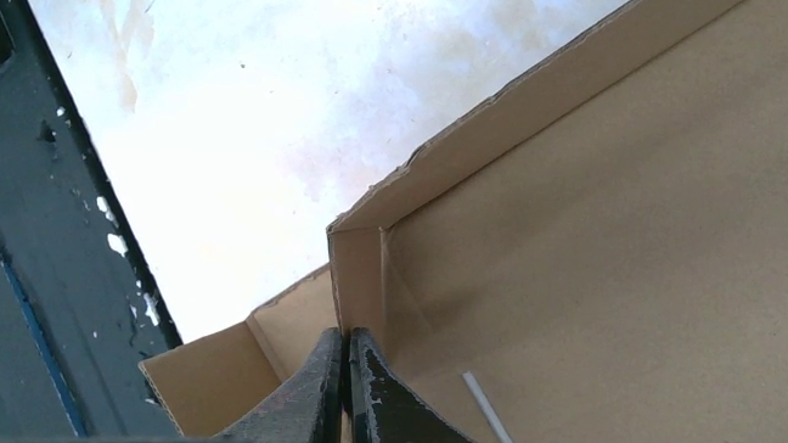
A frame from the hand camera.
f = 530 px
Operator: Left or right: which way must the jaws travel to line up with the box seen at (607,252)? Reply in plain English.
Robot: Confirmed: right.
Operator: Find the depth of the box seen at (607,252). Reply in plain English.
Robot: Looks like 6.6 in.
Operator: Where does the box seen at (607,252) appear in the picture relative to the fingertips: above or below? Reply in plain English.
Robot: In the picture, the box seen at (607,252) is above the fingertips.
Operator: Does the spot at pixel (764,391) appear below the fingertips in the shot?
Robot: Yes.
